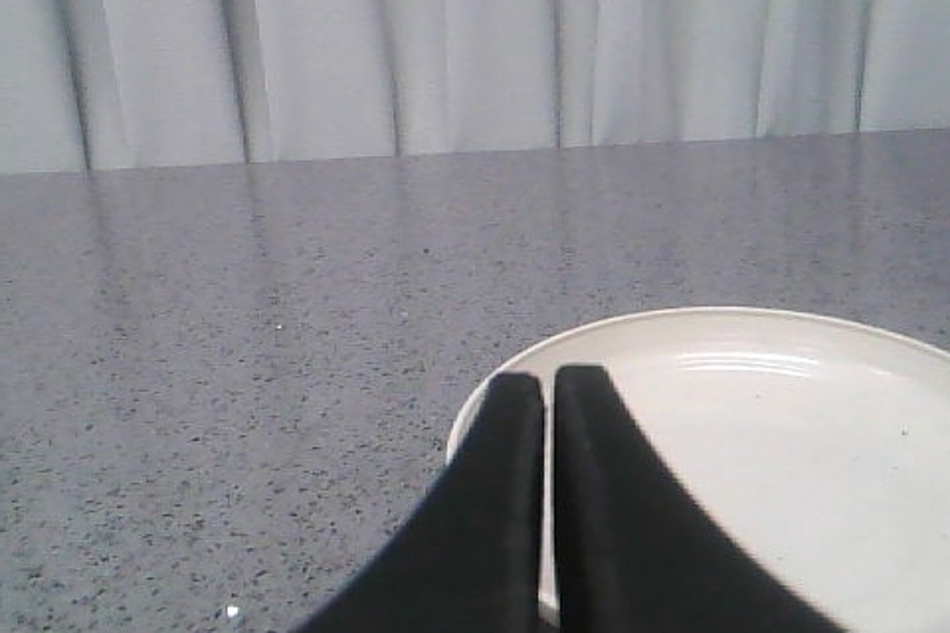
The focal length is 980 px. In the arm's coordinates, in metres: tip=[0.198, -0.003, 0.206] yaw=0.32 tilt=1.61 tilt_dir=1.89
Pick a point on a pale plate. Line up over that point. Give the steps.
Pale plate: pixel (885, 475)
Spot straight below the gripper: below the image
Offset right in the image ≈ 0.112 m
Offset up in the image ≈ 0.173 m
Image right, in the arm's axes = (cos(yaw), sin(yaw)) = (cos(0.32), sin(0.32)) = (0.949, 0.315)
Image up, in the arm's axes = (-sin(yaw), cos(yaw)) = (-0.315, 0.949)
Move = offset right × image right + offset up × image up = 0.112 × (0.949, 0.315) + 0.173 × (-0.315, 0.949) = (0.052, 0.199) m
Goal = tip + move = (0.198, -0.003) + (0.052, 0.199) = (0.250, 0.196) m
Length of the move = √(0.052² + 0.199²) = 0.206 m
Lined up already (within 0.02 m)? 0.206 ≥ 0.02, so no
